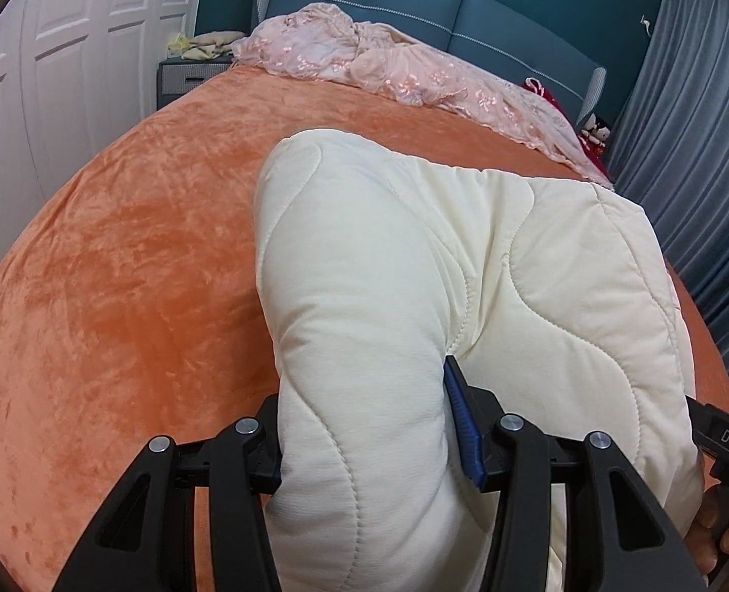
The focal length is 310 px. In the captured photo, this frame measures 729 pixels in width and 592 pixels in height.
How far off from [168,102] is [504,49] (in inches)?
68.69

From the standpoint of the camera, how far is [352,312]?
0.100 meters

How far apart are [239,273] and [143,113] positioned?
4.943 ft

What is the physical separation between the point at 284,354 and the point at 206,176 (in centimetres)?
39.5

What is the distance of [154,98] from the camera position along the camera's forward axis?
1078 mm

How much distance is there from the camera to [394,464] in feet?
0.263

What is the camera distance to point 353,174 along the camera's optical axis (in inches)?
5.29

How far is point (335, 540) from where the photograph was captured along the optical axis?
0.230 ft

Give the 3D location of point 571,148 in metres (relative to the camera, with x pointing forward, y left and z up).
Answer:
(1.049, -0.928, 0.656)

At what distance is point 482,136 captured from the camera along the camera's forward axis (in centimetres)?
86.8

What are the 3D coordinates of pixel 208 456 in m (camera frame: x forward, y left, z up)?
(0.071, 0.044, -0.046)

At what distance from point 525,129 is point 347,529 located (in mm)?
1381

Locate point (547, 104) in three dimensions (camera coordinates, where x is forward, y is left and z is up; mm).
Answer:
(1027, -825, 866)

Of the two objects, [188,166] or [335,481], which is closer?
[335,481]

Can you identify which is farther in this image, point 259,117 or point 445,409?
point 259,117

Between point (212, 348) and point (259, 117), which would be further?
point (259, 117)

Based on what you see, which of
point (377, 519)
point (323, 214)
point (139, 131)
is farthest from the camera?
point (139, 131)

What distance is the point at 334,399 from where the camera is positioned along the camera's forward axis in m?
0.087

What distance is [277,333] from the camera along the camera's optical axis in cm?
11.0

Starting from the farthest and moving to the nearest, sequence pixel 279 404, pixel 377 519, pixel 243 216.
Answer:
pixel 243 216 > pixel 279 404 > pixel 377 519

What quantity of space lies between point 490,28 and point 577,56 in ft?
2.023

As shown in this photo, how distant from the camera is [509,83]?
1.028 metres

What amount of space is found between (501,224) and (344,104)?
2.519 feet
